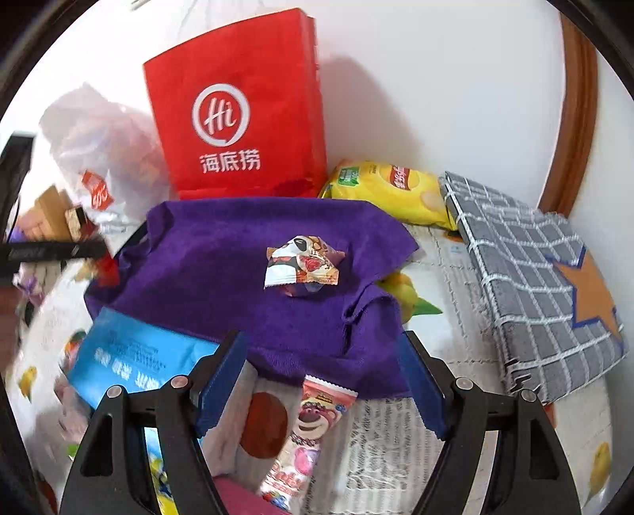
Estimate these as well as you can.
Estimate the distance between the camera and the brown-red circle at (x=262, y=424). I need it in centimetres. Use a full sentence.
The brown-red circle at (x=262, y=424) has a depth from the camera of 14.9 cm.
Is pixel (x=244, y=459) out past 6.3 cm from the camera? (yes/no)
Yes.
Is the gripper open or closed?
The gripper is open.
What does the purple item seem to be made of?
It seems to be made of soft fabric.
Depth to the pink bear-print snack stick at (x=305, y=432), please. I need it in centimetres. Use a full sentence.
The pink bear-print snack stick at (x=305, y=432) lies at roughly 12.5 cm from the camera.
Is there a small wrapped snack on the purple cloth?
Yes
